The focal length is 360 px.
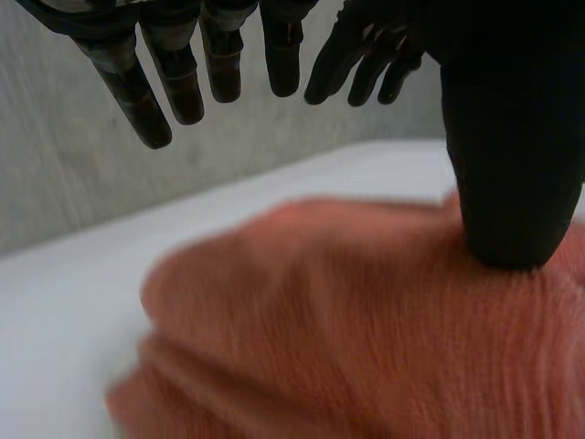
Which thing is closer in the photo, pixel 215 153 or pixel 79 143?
pixel 79 143

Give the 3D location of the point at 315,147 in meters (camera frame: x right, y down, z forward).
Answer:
(0.052, -0.172, 0.827)

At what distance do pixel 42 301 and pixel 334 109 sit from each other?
26.93 inches

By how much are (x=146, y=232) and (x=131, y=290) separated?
0.16m

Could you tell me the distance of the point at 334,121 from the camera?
848 mm

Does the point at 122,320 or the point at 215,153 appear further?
the point at 215,153

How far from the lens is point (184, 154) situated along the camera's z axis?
0.64 m

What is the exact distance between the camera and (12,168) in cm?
49.3

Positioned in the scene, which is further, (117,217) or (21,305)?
(117,217)

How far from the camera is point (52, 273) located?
0.44m

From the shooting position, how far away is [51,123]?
0.51 meters

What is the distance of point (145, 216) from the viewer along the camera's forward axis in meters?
0.58

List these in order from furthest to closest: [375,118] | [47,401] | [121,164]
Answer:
[375,118] → [121,164] → [47,401]

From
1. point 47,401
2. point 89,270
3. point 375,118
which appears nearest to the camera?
point 47,401

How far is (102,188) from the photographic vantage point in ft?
1.86

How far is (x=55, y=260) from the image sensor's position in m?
0.47

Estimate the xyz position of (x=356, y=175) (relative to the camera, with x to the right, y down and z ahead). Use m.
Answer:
(0.110, -0.083, 0.629)

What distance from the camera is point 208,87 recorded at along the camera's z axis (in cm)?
64.0

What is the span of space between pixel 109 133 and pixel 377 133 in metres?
0.66

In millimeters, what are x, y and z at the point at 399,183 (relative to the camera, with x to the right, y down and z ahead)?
(167, -61, 562)

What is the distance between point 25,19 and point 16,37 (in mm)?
26

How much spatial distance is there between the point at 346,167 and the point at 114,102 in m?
0.41

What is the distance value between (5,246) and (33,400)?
34.3cm
